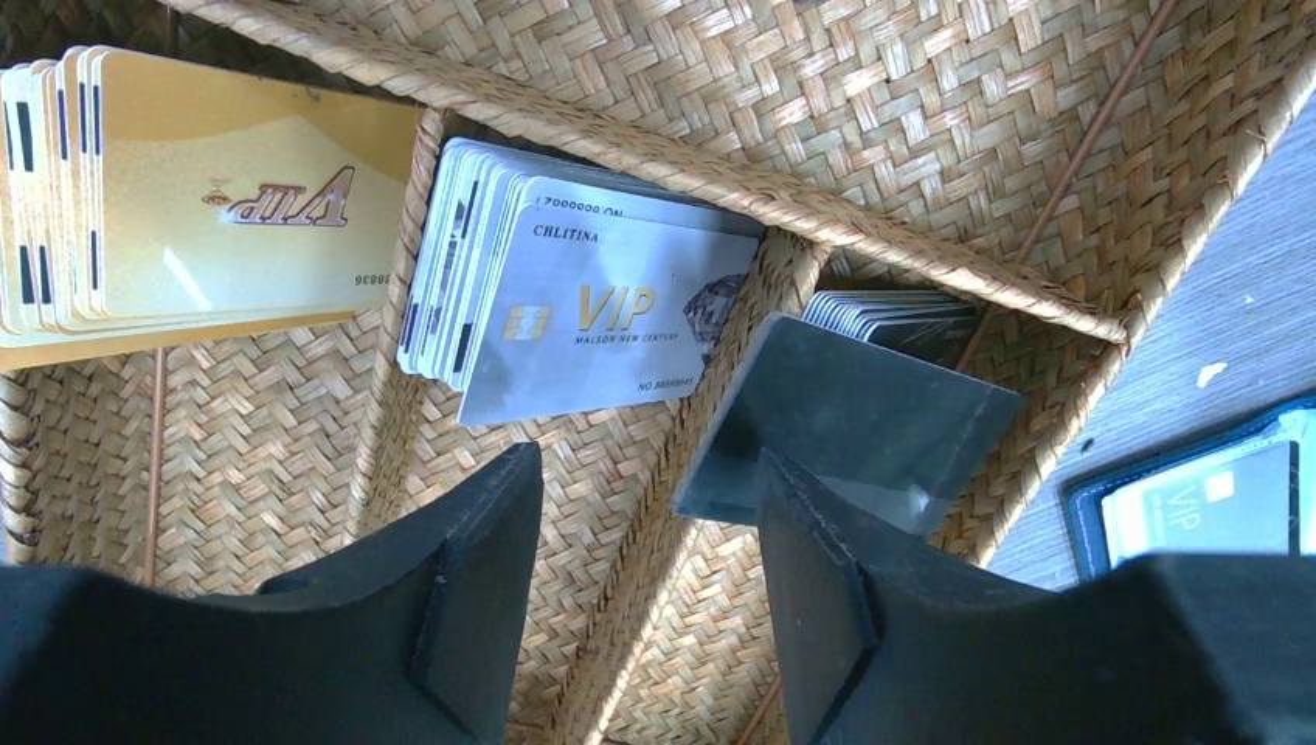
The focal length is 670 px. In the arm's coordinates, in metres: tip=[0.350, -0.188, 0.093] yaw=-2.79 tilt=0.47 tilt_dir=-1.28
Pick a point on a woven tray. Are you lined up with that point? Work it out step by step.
Woven tray: pixel (874, 123)
Where the gripper would land: (641, 379)
Offset right in the image ~ 0.067 m
Offset up in the image ~ 0.067 m
Image right, in the arm's axes = (cos(yaw), sin(yaw)) = (cos(-2.79), sin(-2.79)) = (-0.939, -0.344)
Image up, in the arm's axes = (-sin(yaw), cos(yaw)) = (0.344, -0.939)
Move = offset right * image right + offset up * image up = 0.067 * (-0.939, -0.344) + 0.067 * (0.344, -0.939) = (-0.040, -0.086) m
Goal = tip + move = (0.350, -0.188) + (-0.040, -0.086) = (0.310, -0.274) m
Distance to move = sqrt((-0.040)**2 + (-0.086)**2) = 0.095 m
Lined up (within 0.02 m)? 0.095 >= 0.02, so no
